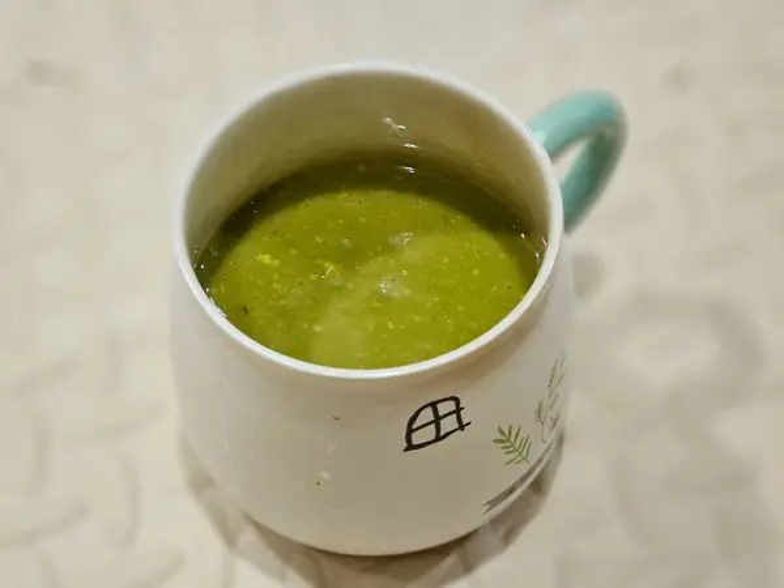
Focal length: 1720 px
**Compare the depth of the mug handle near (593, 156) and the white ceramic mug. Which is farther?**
the mug handle

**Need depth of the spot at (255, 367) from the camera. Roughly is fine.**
0.35 m

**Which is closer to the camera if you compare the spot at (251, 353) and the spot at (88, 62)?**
the spot at (251, 353)

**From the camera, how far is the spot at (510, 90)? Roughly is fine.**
0.50 m

